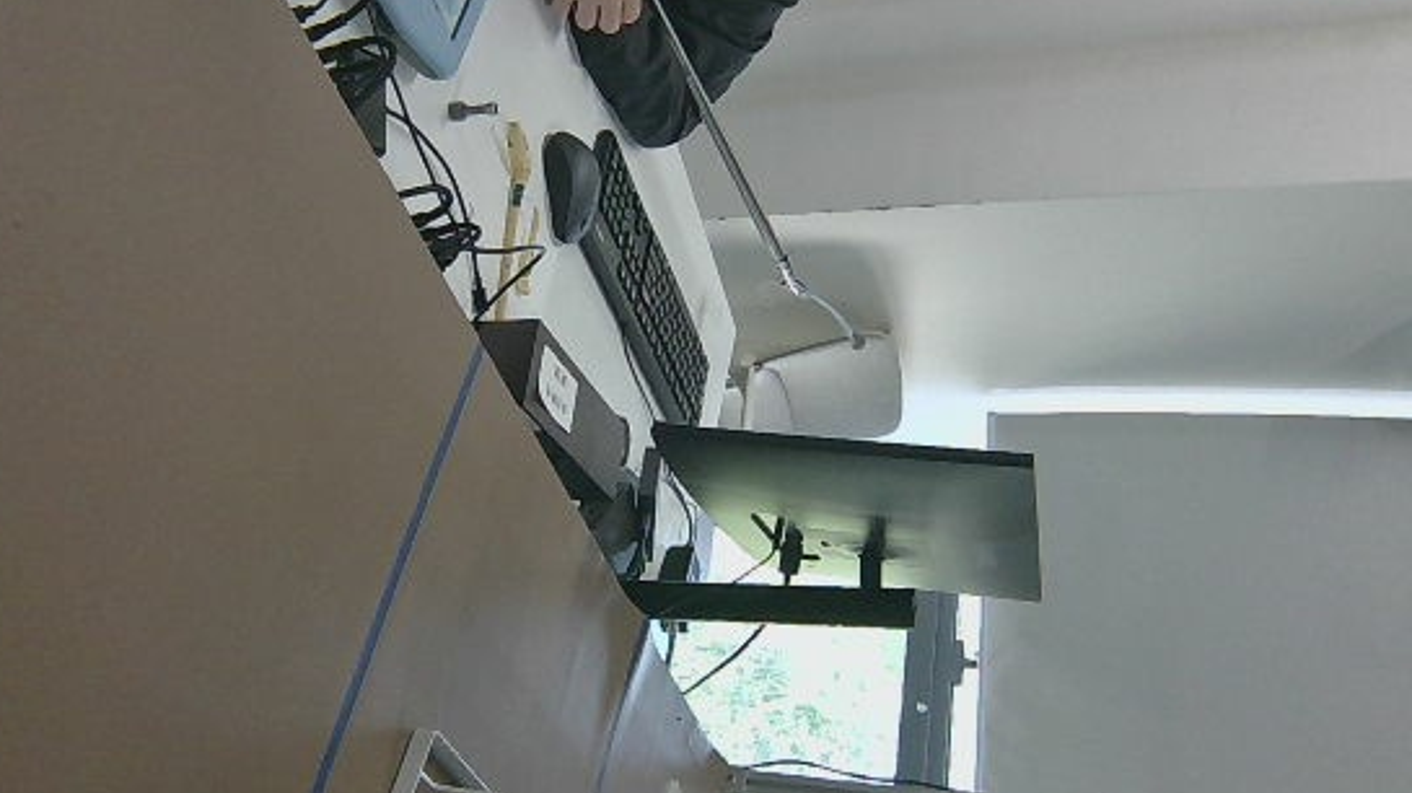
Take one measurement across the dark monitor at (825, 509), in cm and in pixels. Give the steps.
Physical size ≈ 31.5 cm
Edge pixels: (695, 499), (1038, 528)
Size in the image = sqrt((1038 - 695)^2 + (528 - 499)^2) = 344 px
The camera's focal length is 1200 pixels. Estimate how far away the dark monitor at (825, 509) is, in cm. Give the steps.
Distance from the camera = focal length * physical size / size in the image = 1200 * 31.5 / 344 = 109.9 cm
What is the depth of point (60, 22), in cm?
47.9
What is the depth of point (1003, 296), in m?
2.46
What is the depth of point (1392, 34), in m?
2.12
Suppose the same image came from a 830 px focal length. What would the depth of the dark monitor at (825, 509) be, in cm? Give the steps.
Distance from the camera = focal length * physical size / size in the image = 830 * 31.5 / 344 = 76.0 cm
